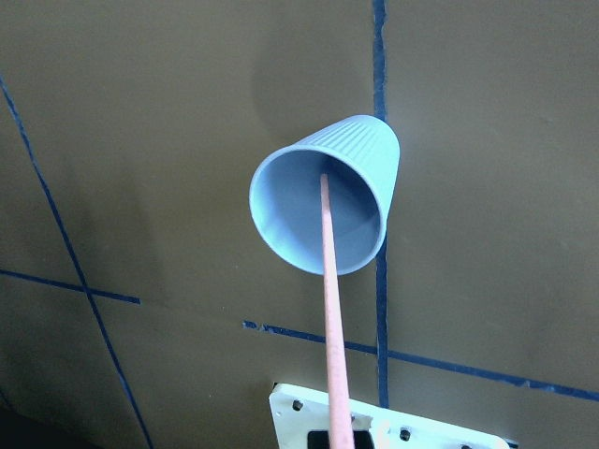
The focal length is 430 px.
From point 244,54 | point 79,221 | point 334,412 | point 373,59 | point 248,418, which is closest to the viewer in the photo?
point 334,412

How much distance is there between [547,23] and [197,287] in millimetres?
396

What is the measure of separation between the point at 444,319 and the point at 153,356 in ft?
1.32

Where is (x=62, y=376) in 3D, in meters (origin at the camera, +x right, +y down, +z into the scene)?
(-0.405, 0.261, 0.734)

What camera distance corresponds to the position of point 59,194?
500 millimetres

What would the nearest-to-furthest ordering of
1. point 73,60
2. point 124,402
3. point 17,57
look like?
point 73,60
point 17,57
point 124,402

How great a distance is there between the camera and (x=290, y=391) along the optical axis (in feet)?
1.63

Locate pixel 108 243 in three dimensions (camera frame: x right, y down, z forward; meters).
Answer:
(-0.226, 0.024, 0.509)

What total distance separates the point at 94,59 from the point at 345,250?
0.29 m

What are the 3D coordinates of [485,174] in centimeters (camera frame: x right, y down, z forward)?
(13.0, -3.4, 30.5)

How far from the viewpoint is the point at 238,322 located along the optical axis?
48.6 cm

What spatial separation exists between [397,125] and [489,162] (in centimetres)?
6.9

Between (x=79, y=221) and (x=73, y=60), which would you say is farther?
(x=79, y=221)

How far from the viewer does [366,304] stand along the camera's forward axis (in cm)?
40.2

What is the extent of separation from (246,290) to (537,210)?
0.28 m

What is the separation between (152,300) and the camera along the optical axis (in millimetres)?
530

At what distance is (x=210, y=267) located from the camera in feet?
1.51

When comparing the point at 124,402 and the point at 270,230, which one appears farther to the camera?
the point at 124,402

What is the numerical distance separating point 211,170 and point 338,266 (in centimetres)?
18.5

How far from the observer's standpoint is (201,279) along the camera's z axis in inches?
18.72

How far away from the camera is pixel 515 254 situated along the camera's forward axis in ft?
1.06

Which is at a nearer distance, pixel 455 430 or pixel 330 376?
pixel 330 376

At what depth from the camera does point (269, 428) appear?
56.3cm
